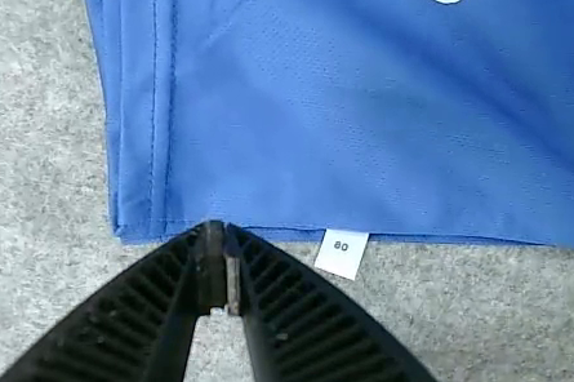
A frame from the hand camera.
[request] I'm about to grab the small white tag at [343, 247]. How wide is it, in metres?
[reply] Something like 0.015 m.
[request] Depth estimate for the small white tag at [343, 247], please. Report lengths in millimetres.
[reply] The camera is 207 mm from the small white tag at [343, 247].
